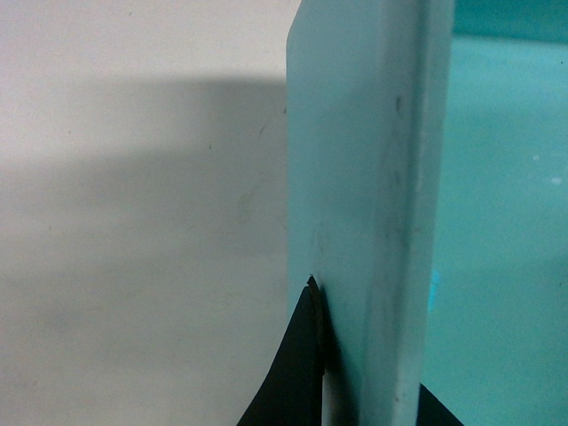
Camera-to-white table at pixel [133, 223] range? Answer: about 8.3 inches
Estimate the true distance between the spot at pixel [243, 51] and the spot at pixel [100, 338]. Answer: about 7.4 inches
how far the white table at pixel [133, 223] from the spot at pixel [333, 231] Answer: about 6.4 inches
How far away from the viewer does the spot at pixel [74, 122] sit? Answer: about 7.7 inches
